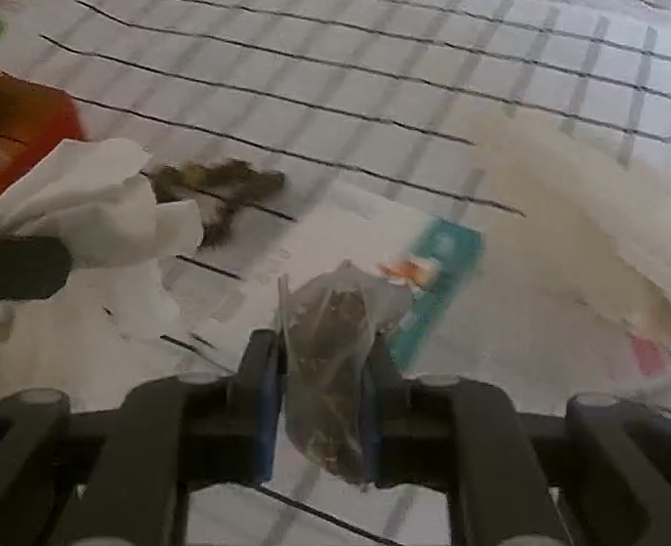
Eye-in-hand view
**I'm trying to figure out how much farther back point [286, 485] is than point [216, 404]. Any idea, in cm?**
about 19.0 cm

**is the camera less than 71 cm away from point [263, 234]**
yes

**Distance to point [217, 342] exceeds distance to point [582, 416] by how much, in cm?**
about 22.8 cm

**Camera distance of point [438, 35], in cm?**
about 50.3 cm

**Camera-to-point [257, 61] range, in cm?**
about 50.1 cm

